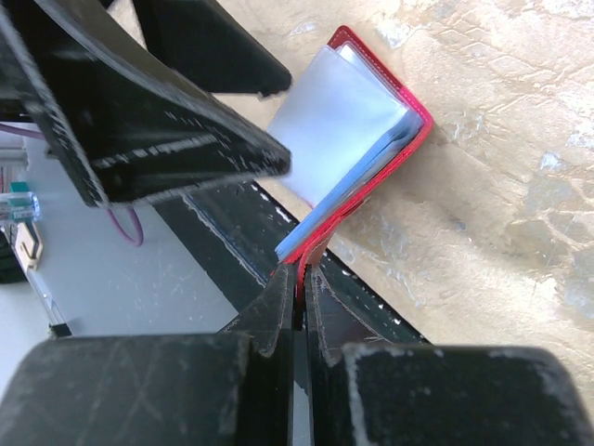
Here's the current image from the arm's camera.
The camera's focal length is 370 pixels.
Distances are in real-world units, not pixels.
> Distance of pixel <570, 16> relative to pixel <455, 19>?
2.0 inches
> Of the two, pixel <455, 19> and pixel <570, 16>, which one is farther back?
pixel <455, 19>
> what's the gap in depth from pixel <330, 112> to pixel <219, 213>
4.2 inches
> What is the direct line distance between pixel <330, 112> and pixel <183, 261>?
9.2 inches
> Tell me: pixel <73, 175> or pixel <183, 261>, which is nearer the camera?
pixel <73, 175>
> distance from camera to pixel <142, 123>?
5.5 inches
